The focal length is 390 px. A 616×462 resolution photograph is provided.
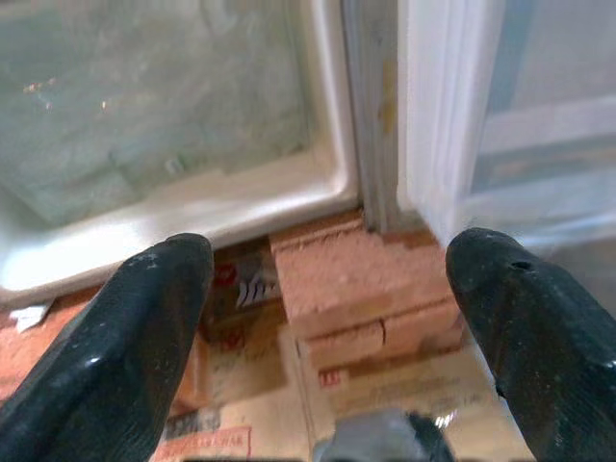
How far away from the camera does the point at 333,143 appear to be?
41.4 cm

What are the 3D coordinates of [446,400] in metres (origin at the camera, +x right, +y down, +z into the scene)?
(0.173, 0.215, 0.499)

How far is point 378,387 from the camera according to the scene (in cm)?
52.6

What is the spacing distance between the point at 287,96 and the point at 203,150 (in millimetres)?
118

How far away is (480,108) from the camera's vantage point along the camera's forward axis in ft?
0.690

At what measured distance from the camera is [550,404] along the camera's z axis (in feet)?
0.216

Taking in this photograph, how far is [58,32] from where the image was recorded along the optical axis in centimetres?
35.0

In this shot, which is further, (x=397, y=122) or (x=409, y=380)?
(x=409, y=380)

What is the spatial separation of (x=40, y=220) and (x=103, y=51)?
0.232 metres

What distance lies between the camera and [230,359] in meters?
0.593

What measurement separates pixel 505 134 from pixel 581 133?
0.146 feet

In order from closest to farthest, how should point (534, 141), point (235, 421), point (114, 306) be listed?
1. point (114, 306)
2. point (534, 141)
3. point (235, 421)

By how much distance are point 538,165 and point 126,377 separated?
0.252 meters

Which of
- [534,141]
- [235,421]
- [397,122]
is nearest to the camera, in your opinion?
[534,141]

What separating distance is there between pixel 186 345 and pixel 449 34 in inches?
7.38

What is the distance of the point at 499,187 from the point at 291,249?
25.4 centimetres

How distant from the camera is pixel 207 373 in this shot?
57.1cm

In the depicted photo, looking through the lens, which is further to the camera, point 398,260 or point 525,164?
point 398,260

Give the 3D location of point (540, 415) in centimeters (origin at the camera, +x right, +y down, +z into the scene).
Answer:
(4.0, 3.2, 6.9)

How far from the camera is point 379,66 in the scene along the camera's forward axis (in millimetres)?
275

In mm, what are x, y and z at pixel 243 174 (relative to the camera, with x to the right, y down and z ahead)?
(-80, -69, 478)

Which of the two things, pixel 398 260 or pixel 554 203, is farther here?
pixel 398 260

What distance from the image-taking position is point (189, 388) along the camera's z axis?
0.508 metres
